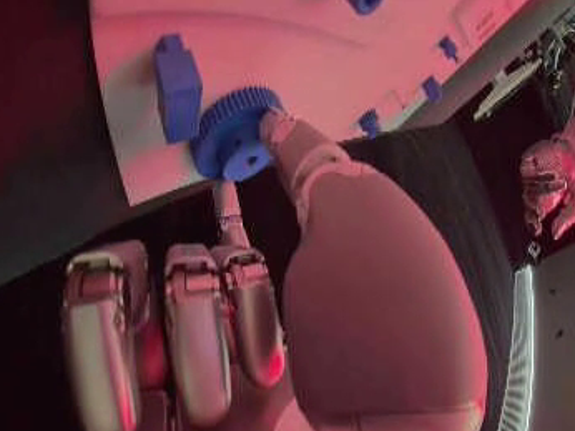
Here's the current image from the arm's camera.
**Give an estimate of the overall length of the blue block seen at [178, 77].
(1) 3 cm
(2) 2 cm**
1

